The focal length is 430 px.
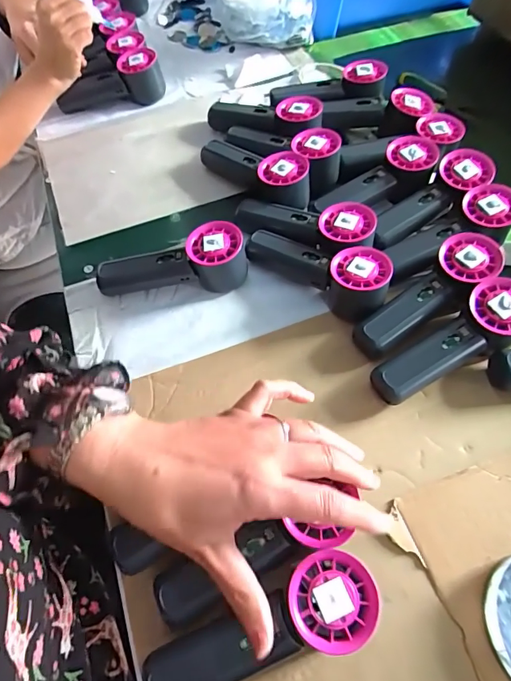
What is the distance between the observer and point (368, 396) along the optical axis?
0.399 meters

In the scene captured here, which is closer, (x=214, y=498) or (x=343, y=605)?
(x=214, y=498)

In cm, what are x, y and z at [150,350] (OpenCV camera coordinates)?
(-10.6, 1.0, 43.3)

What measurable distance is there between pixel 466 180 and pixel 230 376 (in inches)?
13.22

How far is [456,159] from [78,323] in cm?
45.3

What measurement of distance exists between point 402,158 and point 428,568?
0.414 metres

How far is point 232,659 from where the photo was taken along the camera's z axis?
27.4 centimetres

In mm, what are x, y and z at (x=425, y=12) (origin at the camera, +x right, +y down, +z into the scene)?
(313, -603, 787)

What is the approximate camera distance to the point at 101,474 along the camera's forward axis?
0.814 feet

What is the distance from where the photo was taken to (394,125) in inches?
22.04

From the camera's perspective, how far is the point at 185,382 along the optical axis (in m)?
0.411

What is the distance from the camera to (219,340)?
0.436 meters

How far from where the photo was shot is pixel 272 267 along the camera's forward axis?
474mm

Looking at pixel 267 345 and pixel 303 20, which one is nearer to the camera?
pixel 267 345

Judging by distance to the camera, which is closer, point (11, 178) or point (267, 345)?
point (267, 345)

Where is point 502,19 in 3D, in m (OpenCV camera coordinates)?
(0.379, -0.493, 0.658)

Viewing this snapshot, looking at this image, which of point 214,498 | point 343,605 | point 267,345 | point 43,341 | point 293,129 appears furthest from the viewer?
point 293,129

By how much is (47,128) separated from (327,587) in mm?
675

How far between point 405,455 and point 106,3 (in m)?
0.811

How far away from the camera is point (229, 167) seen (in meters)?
0.534

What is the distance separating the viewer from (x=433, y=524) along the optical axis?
340mm

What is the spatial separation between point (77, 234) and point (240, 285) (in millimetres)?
216

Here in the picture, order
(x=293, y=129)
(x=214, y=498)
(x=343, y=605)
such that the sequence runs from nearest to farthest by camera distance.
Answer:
(x=214, y=498) < (x=343, y=605) < (x=293, y=129)
